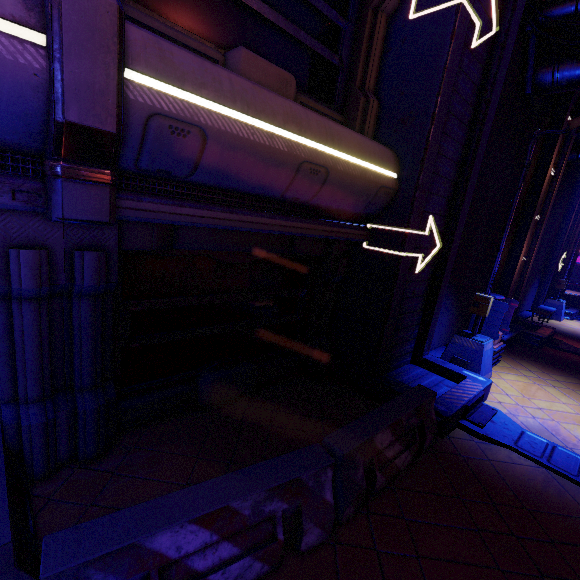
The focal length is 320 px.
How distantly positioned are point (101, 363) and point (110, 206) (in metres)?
2.07

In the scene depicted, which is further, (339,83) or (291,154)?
(339,83)

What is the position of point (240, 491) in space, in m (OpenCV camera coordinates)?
(-0.44, 1.79, 2.79)

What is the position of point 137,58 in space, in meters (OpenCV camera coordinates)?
(-1.27, -1.93, 2.69)

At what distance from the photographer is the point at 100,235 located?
3472 mm

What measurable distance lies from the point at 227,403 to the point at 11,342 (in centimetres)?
320

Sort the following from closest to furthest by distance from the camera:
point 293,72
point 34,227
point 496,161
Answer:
point 34,227 → point 293,72 → point 496,161

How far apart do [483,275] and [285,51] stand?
9249 millimetres

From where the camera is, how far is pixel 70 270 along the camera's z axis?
3.36 meters

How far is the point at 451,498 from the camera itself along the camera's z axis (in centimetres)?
420

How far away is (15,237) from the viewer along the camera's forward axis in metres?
2.99

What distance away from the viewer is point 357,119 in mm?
5729

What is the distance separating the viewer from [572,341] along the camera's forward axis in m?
13.1

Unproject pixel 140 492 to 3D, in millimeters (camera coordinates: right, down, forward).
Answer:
(-1715, 2323, 3595)

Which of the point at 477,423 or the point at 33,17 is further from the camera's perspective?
the point at 477,423

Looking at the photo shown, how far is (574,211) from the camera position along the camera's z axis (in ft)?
56.1

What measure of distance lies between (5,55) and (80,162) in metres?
0.73

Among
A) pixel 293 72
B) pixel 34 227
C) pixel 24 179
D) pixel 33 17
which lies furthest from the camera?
pixel 293 72

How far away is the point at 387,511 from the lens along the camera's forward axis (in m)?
3.85

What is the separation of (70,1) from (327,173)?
10.1 feet

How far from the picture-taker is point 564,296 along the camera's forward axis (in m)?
27.3

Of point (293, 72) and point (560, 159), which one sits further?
point (560, 159)

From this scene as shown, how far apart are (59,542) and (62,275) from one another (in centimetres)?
236
